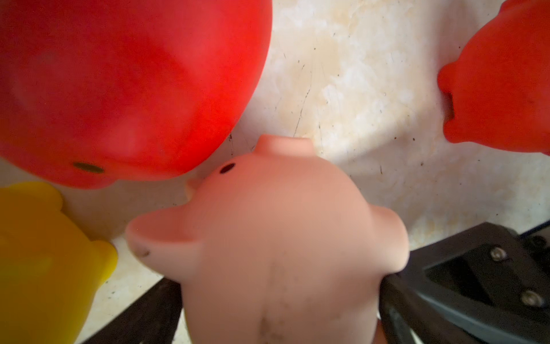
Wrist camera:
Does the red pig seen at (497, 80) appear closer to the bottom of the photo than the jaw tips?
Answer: No.
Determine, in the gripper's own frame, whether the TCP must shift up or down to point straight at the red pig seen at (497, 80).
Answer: The gripper should go up.
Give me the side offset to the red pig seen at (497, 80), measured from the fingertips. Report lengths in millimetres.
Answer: From here, 175 mm to the right.
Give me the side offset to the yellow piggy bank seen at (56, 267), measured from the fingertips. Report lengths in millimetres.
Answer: From here, 94 mm to the left.
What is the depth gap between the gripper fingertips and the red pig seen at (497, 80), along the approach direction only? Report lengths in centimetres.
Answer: About 10.4 cm along the axis.
